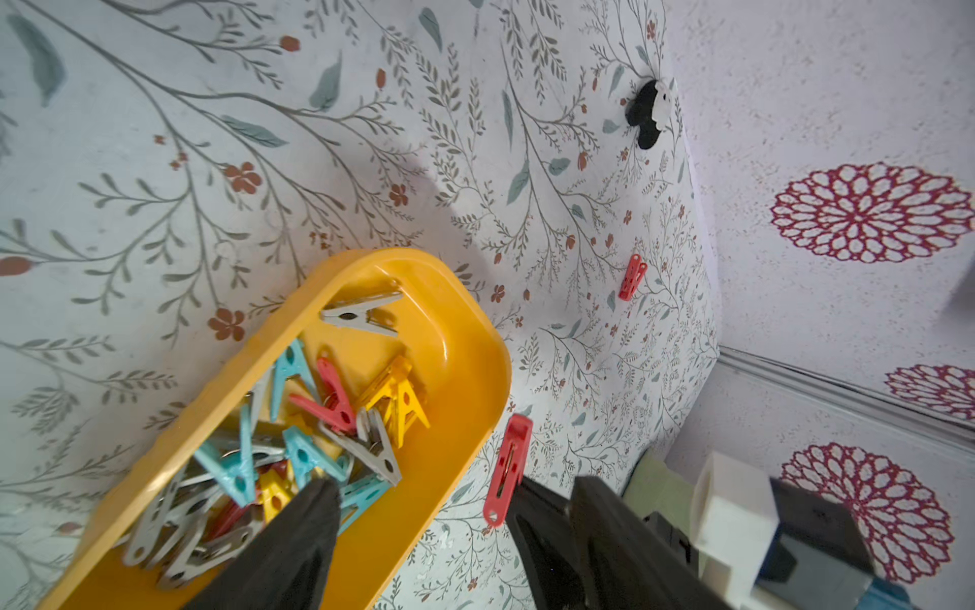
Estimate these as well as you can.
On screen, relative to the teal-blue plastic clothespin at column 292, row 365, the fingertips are lower.
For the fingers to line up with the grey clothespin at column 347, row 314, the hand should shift 0.076 m to the left.
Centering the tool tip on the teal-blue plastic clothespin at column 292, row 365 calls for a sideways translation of 0.102 m to the left.
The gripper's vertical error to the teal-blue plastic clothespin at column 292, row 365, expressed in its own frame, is 0.036 m down.
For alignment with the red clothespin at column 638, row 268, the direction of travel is right.
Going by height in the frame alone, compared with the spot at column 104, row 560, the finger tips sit higher.
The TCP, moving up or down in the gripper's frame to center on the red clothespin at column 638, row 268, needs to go 0.073 m down.
